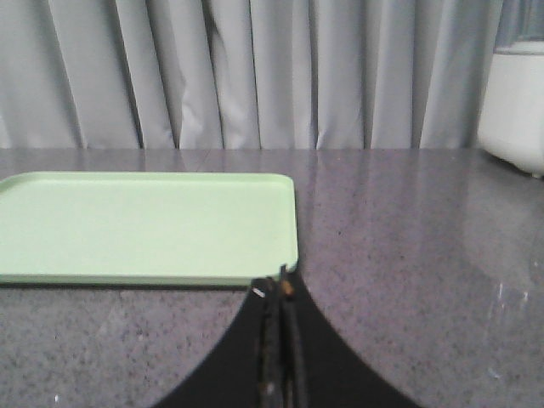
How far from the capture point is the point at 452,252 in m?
0.385

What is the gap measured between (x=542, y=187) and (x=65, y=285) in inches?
22.40

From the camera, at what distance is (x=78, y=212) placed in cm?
47.4

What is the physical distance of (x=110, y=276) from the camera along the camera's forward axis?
324 millimetres

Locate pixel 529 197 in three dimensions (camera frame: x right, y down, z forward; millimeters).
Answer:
(318, 4, 518)

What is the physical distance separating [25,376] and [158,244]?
0.552 feet

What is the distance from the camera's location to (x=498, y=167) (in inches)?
25.22

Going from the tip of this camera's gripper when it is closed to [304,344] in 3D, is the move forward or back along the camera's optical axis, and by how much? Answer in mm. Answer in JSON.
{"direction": "back", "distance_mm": 38}

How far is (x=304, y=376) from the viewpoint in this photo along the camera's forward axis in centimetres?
6.8

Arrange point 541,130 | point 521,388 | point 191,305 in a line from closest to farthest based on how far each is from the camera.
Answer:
point 521,388
point 191,305
point 541,130

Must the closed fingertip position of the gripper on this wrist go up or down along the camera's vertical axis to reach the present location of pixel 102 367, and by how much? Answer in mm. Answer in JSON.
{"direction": "down", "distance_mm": 71}

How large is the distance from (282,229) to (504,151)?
0.379 meters

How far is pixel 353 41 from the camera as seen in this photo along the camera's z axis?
678mm

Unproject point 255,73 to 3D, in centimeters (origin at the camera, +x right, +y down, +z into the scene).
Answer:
(-2.4, -20.5, 71.3)

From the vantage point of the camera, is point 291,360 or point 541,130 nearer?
point 291,360

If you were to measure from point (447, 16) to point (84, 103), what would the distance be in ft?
2.005

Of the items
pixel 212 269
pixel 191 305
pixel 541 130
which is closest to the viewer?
pixel 191 305

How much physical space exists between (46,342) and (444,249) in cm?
33.0

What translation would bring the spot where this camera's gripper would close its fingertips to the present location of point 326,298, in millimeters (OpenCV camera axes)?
(40, 47, 199)

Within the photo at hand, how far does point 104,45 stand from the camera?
0.699 meters

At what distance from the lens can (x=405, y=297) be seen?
0.316 metres

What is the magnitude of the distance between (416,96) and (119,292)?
596mm

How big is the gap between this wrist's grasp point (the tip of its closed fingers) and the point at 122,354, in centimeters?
18.5

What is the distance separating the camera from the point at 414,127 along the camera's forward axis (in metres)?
0.749

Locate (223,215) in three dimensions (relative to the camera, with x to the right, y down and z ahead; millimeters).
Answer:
(-51, 24, 462)

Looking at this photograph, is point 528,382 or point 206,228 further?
point 206,228

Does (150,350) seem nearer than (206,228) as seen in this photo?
Yes
